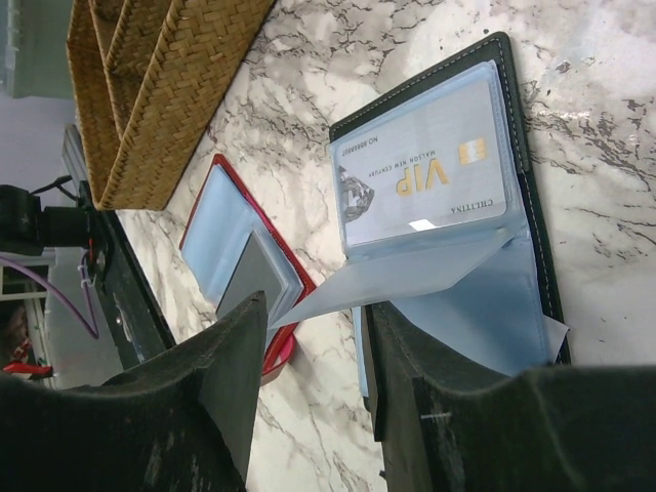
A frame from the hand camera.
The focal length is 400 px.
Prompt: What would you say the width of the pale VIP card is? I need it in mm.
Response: 54

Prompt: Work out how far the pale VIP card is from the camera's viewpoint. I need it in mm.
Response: 176

